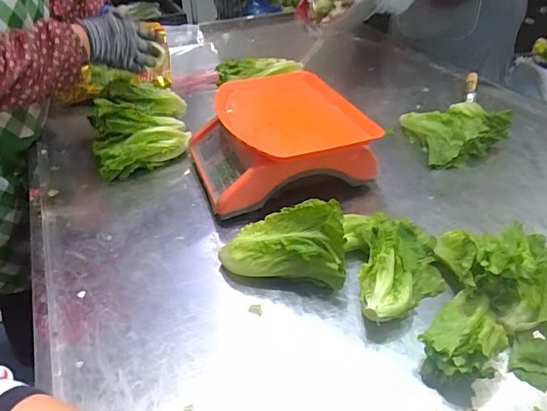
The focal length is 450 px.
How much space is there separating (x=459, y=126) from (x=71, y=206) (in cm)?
76.0

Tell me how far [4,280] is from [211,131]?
600 millimetres

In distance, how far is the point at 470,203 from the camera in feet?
2.540

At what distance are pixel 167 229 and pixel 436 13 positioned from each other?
3.457 ft

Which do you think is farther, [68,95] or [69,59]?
[68,95]

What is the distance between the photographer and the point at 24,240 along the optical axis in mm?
964

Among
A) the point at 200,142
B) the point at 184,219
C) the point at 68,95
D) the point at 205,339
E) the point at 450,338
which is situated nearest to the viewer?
the point at 450,338

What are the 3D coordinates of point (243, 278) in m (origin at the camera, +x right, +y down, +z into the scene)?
(-0.043, 0.105, 0.641)

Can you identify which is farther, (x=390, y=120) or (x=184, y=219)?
(x=390, y=120)

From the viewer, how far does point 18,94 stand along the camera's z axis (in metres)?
0.699

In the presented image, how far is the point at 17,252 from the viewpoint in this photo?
958mm

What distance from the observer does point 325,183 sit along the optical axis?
77.2 centimetres

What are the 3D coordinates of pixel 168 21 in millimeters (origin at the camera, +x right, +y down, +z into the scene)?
(-371, -647, 1569)

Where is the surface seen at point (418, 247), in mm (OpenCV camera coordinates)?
(210, 61, 645)

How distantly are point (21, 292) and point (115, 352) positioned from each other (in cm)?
66.1

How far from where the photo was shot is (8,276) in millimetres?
998

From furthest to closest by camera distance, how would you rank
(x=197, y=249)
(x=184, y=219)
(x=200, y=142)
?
1. (x=200, y=142)
2. (x=184, y=219)
3. (x=197, y=249)

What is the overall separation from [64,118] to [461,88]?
1019 millimetres

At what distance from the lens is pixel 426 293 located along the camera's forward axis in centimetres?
60.5

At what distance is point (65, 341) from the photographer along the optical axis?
0.559 m

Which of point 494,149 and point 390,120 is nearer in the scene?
point 494,149

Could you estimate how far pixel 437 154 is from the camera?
2.792ft

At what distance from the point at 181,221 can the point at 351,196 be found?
0.999 feet
